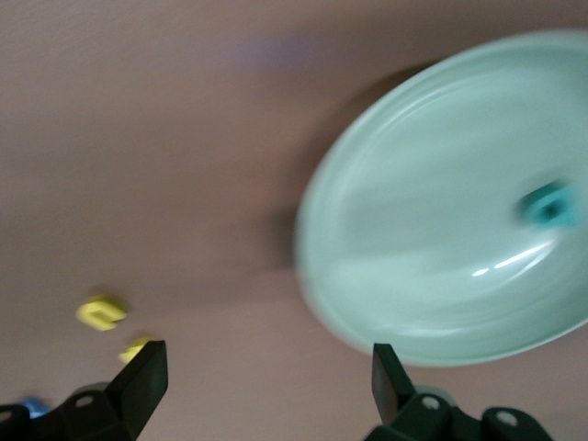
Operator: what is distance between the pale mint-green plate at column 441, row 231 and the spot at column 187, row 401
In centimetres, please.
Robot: Estimated: 25.9 centimetres.
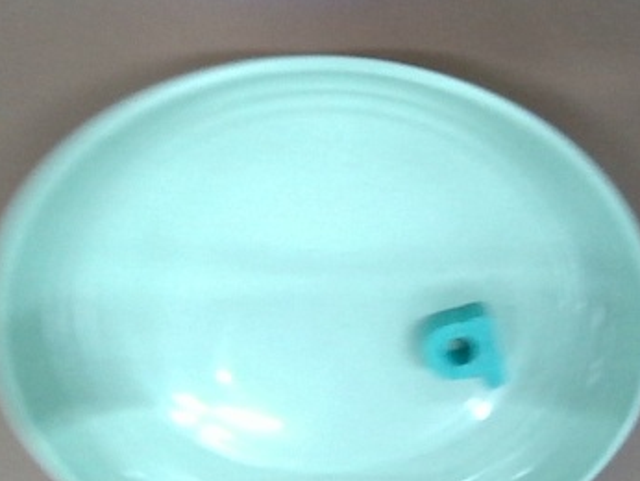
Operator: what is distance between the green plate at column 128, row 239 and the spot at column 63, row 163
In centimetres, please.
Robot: Estimated: 4.1 centimetres.
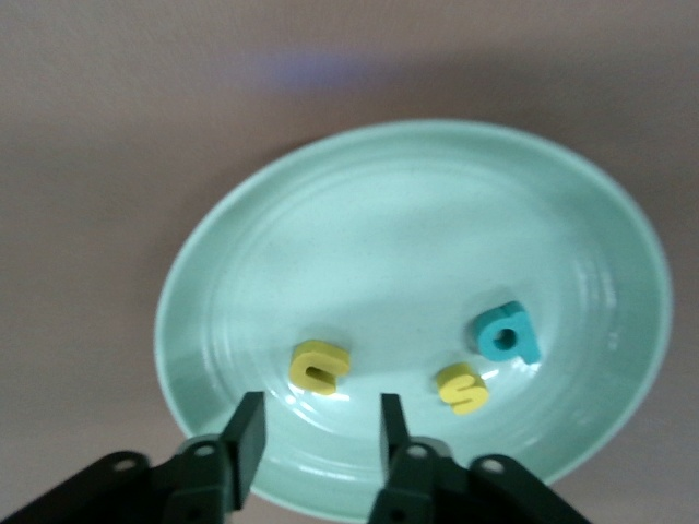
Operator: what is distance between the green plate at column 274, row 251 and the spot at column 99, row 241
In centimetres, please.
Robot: Estimated: 7.0 centimetres.
